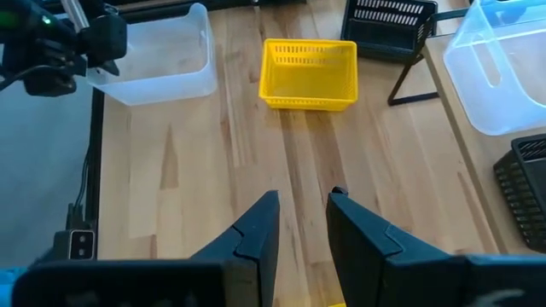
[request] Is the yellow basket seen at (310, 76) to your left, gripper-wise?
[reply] no
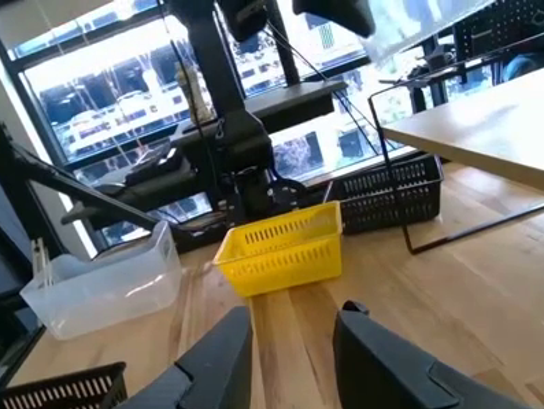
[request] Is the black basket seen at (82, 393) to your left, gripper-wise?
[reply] yes
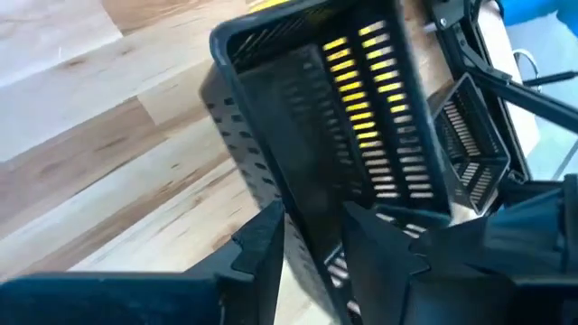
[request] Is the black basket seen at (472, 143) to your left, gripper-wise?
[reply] no
